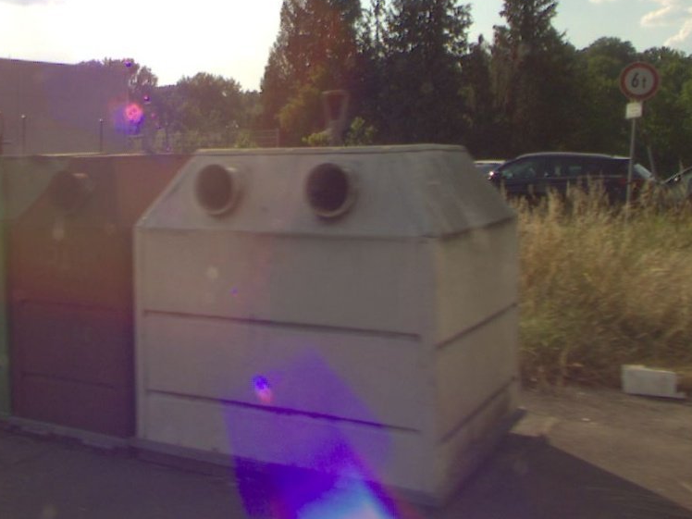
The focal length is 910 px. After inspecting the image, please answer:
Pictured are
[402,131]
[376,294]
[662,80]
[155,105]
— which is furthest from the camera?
[402,131]

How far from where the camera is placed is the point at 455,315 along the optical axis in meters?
4.02

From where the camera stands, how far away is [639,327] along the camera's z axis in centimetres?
747

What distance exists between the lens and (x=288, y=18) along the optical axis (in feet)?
148

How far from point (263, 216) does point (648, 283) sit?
494cm

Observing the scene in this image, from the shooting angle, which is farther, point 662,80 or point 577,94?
point 577,94

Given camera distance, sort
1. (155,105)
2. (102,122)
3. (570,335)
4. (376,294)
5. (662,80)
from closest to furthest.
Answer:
(376,294), (155,105), (570,335), (662,80), (102,122)

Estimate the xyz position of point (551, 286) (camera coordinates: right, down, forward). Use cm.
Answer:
(154, 18, 743)

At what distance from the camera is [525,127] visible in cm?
4195

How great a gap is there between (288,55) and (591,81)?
14.5 m

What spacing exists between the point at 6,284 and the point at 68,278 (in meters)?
0.45

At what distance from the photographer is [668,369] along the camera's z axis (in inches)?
273

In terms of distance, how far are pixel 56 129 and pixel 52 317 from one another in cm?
2560

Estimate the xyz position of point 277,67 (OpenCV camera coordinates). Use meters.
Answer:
(-3.41, -9.18, 44.74)

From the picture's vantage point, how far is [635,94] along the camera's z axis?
15444 mm

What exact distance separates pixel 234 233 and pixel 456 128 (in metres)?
34.9

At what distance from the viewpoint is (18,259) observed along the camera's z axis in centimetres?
458

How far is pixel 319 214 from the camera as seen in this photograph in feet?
13.0

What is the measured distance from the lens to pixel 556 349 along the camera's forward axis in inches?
268

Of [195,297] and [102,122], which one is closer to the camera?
[195,297]

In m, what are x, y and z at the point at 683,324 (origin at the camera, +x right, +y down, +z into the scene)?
(2.58, 0.47, 7.74)

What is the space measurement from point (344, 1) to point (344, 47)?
3.15 m

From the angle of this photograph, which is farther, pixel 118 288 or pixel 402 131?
pixel 402 131
